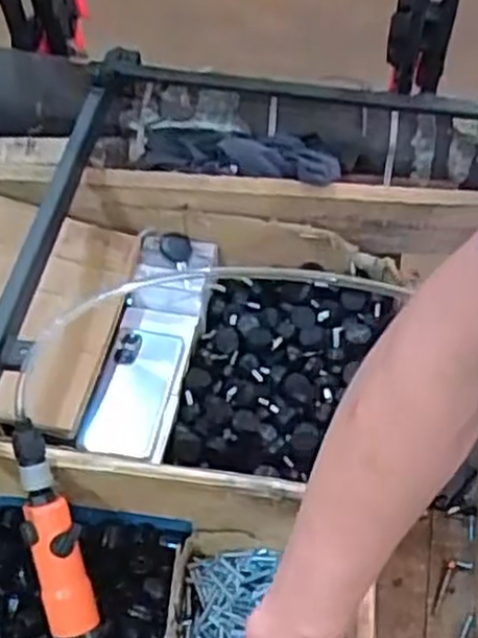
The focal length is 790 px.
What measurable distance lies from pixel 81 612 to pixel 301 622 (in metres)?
0.239

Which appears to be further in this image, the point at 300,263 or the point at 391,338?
the point at 300,263

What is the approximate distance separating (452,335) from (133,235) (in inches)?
22.75

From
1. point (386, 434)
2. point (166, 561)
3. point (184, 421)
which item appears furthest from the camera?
point (184, 421)

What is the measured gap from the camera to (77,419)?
33.28 inches

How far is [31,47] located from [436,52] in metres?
0.531

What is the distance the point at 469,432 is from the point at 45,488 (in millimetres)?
364

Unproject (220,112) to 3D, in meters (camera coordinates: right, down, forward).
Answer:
(-0.020, -0.242, 0.987)

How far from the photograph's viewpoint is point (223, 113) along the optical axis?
0.988 metres

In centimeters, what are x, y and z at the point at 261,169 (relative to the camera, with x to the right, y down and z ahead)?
(2.7, -16.6, 92.6)

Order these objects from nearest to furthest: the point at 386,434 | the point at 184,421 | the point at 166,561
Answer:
the point at 386,434, the point at 166,561, the point at 184,421

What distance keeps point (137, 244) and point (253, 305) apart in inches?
5.76

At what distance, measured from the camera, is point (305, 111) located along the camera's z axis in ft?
3.084

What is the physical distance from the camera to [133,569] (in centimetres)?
69.5

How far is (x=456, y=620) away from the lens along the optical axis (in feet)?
2.539

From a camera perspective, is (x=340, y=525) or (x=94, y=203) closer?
(x=340, y=525)

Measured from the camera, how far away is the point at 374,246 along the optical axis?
0.997m

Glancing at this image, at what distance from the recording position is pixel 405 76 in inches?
41.26

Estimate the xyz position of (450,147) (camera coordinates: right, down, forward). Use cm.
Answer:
(24.5, -19.5, 93.4)

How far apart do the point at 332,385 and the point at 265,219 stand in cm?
21.3

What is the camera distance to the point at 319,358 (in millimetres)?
850

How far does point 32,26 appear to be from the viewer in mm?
1119

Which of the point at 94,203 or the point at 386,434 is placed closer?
the point at 386,434
